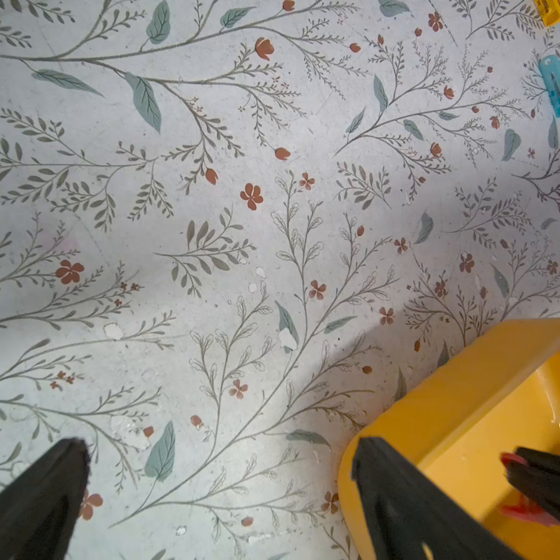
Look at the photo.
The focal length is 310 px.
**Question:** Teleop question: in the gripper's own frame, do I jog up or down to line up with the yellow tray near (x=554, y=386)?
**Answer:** Shift down.

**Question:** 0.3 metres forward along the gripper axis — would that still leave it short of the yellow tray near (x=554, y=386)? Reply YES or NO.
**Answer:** NO

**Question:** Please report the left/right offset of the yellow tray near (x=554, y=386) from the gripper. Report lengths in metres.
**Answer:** My estimate is 0.291 metres to the right.

